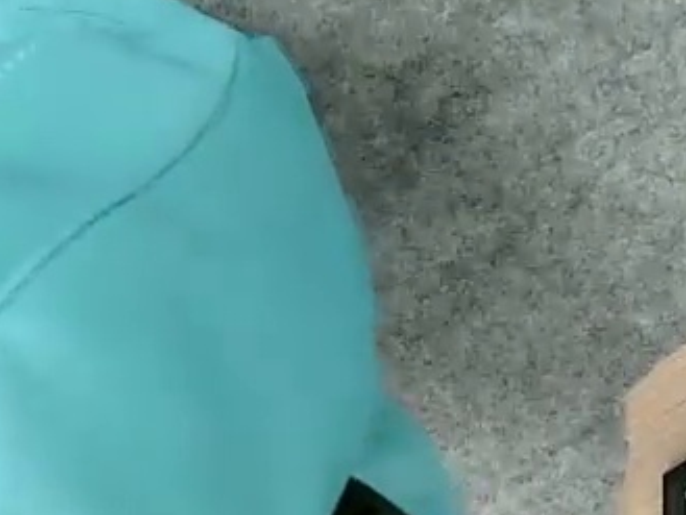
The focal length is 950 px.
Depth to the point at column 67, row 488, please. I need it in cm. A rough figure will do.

10 centimetres.

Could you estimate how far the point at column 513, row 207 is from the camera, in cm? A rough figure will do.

26 centimetres.

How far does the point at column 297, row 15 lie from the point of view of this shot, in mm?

253 millimetres.

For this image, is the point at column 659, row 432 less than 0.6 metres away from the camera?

Yes.

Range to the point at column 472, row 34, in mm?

257 millimetres.

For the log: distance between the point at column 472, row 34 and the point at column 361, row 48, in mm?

29 millimetres.

